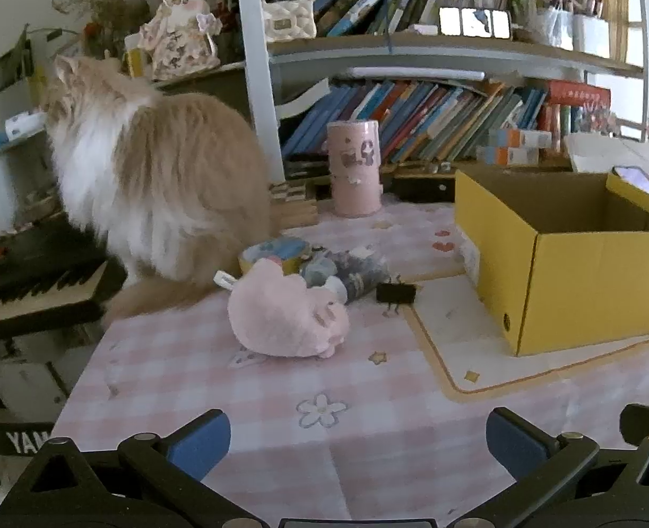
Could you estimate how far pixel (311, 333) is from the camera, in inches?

Looks like 12.9 in.

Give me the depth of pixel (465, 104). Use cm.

Somewhere near 80.6 cm.

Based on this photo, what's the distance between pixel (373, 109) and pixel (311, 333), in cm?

Around 62.9 cm.

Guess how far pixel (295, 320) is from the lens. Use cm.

It's 32.8 cm away.

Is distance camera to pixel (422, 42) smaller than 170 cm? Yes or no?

yes

